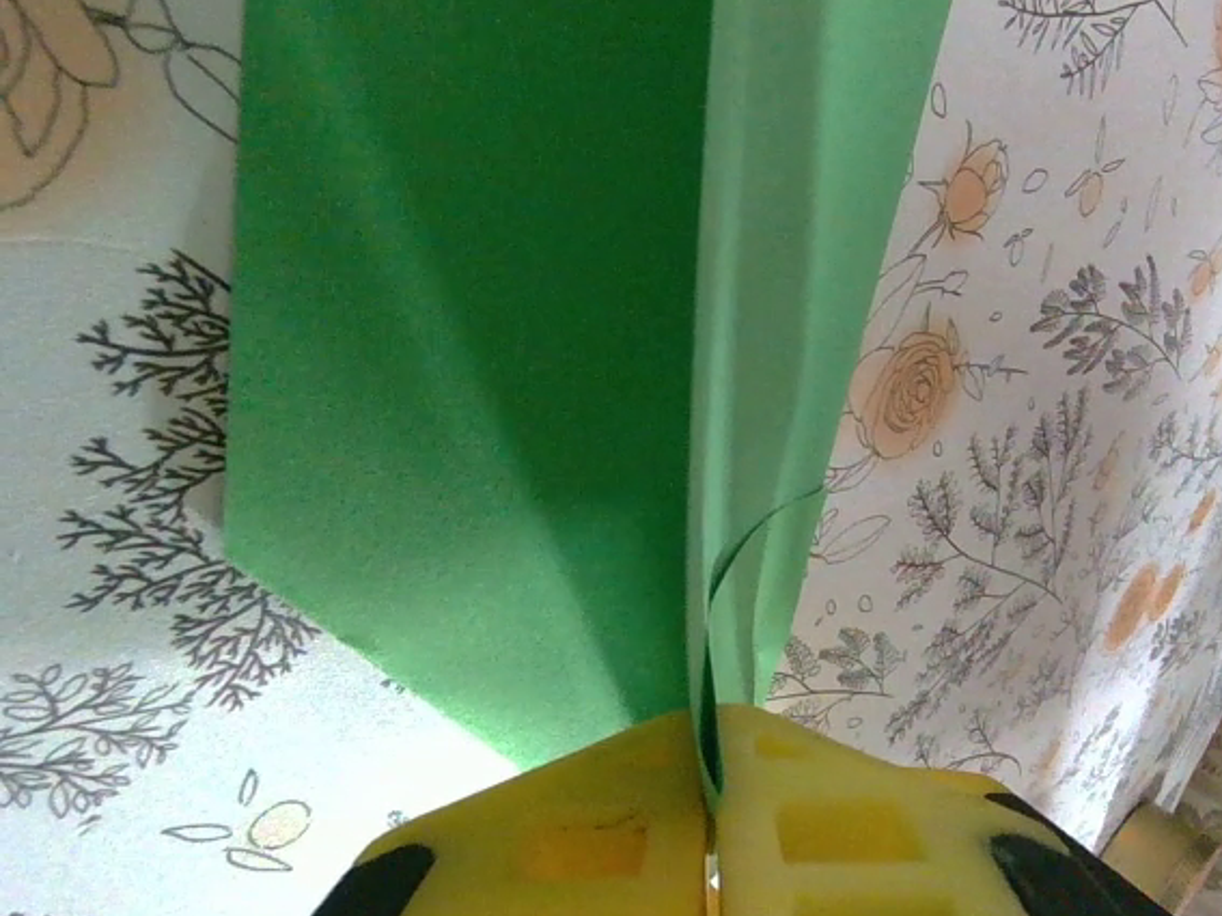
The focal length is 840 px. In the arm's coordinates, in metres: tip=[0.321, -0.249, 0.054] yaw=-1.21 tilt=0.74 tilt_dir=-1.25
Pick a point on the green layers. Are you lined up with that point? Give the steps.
Green layers: pixel (496, 311)
Spot straight below the gripper: (563, 624)
Gap right in the picture: about -0.003 m
Gap up in the picture: about 0.044 m
Picture right, in the arm's axes = (cos(yaw), sin(yaw)) = (cos(-1.21), sin(-1.21)) = (0.353, -0.936)
Picture up, in the arm's axes = (-sin(yaw), cos(yaw)) = (0.936, 0.353)
Move = gap right * picture right + gap up * picture up = -0.003 * (0.353, -0.936) + 0.044 * (0.936, 0.353) = (0.040, 0.018) m
New position = tip + move = (0.321, -0.249) + (0.040, 0.018) = (0.361, -0.231) m
Distance to move = sqrt(0.040^2 + 0.018^2) = 0.044 m
Lined up (within 0.02 m)? 0.044 >= 0.02, so no
